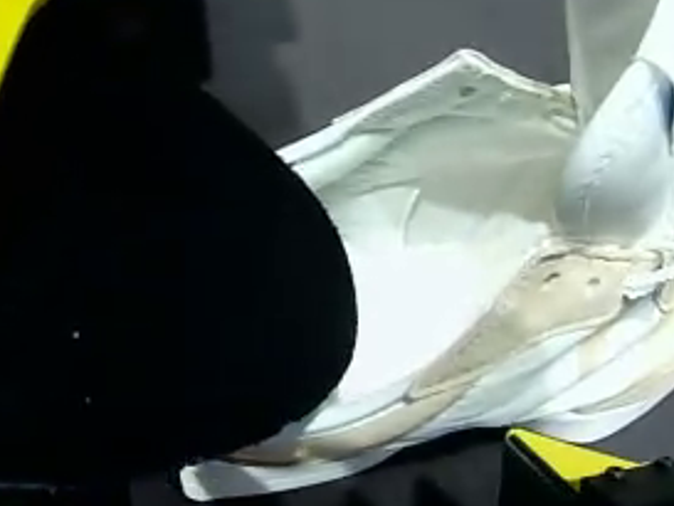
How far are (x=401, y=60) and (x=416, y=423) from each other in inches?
8.91

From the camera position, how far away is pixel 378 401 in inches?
4.53

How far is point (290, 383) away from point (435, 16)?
283 millimetres

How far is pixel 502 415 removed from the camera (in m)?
0.136

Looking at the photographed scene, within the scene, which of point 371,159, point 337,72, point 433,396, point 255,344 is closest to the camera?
point 255,344

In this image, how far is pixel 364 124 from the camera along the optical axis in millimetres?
139

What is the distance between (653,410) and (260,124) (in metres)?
0.235

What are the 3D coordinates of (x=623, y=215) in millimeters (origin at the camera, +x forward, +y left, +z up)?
(94, -58, 7)

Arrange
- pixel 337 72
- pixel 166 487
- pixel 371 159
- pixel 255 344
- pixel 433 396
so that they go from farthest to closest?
pixel 337 72
pixel 166 487
pixel 371 159
pixel 433 396
pixel 255 344

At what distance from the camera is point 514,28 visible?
30.1cm

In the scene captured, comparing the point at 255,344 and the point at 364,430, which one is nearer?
the point at 255,344

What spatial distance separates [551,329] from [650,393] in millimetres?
94

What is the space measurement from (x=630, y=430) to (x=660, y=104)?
16.6 centimetres

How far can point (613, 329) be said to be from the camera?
13.9 centimetres

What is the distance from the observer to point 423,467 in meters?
0.187

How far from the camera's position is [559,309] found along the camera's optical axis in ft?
0.362

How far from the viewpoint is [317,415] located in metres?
0.119

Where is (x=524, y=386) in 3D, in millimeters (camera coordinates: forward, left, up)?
(129, -50, -35)

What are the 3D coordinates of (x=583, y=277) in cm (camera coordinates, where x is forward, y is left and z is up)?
(10.7, -5.5, -0.5)

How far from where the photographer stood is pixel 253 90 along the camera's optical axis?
0.278m

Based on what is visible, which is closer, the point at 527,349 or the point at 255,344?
the point at 255,344

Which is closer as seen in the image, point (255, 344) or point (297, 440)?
point (255, 344)

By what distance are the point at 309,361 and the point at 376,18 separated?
0.266 metres
